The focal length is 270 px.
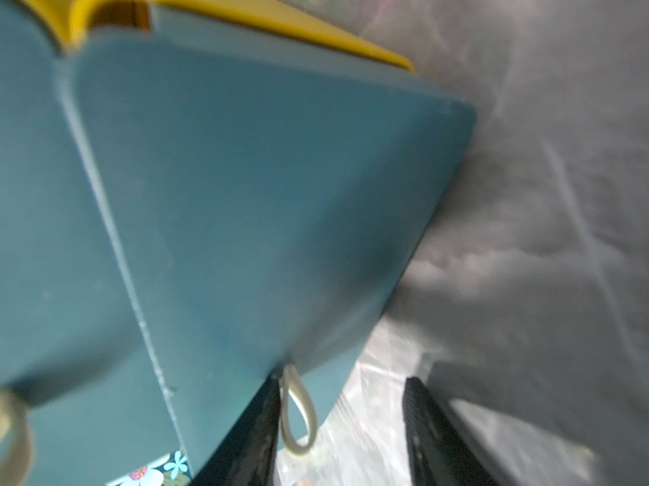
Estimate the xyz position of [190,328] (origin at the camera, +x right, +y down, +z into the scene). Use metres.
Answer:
(-0.033, 0.020, 0.070)

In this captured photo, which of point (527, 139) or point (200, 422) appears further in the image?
point (200, 422)

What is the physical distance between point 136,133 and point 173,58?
0.039ft

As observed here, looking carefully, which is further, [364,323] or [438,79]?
[364,323]

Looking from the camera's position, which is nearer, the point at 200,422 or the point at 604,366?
the point at 604,366

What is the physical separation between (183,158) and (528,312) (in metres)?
0.080

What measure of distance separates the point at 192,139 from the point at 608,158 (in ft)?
0.245

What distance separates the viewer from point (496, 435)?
0.245ft

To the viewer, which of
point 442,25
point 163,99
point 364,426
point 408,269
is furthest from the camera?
point 364,426

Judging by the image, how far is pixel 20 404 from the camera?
0.077m

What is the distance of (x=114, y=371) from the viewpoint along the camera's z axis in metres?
0.086

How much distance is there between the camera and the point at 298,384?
0.312ft

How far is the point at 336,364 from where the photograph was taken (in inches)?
4.65

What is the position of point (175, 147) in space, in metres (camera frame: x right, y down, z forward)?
(-0.024, -0.015, 0.045)

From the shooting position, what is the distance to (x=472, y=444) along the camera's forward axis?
8.2 cm

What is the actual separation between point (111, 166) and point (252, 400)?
0.067 metres

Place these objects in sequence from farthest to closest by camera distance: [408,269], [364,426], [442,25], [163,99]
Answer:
1. [364,426]
2. [408,269]
3. [442,25]
4. [163,99]

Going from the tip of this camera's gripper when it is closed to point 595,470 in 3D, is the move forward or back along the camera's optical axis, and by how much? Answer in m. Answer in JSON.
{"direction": "back", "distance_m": 0.040}

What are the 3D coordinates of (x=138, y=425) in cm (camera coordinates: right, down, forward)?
(-7.3, 6.6, 11.0)

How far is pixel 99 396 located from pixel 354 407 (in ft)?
0.347

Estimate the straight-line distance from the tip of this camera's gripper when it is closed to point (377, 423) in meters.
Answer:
0.044

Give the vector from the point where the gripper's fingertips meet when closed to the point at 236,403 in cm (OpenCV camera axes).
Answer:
(-3.5, 0.5, 0.4)

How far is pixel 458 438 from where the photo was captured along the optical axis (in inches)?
2.66

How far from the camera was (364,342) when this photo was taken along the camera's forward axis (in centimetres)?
11.9

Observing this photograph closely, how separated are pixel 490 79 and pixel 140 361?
12.4 cm

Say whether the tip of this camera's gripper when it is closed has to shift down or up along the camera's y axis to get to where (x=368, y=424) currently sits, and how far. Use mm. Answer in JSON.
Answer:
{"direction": "down", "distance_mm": 32}

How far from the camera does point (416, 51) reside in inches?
3.26
